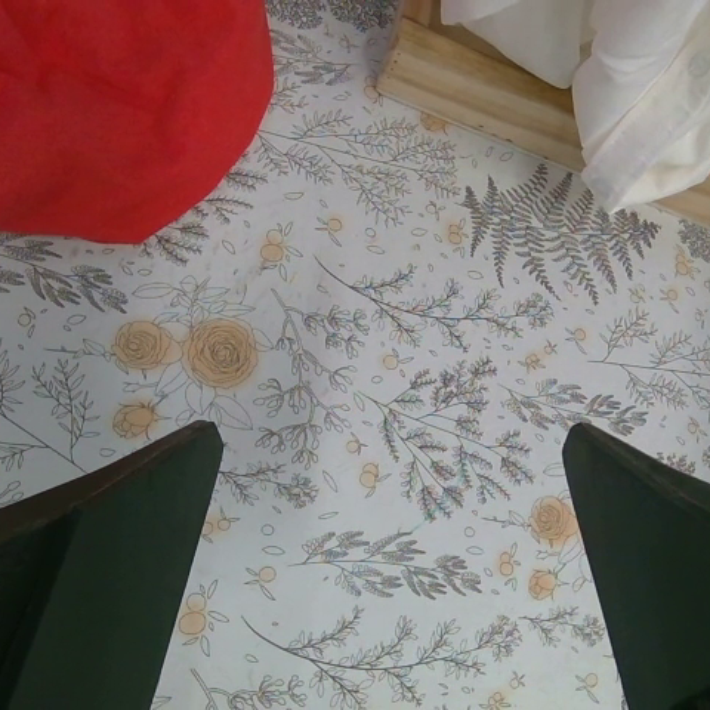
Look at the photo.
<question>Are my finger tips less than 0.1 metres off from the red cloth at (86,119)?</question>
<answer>No.</answer>
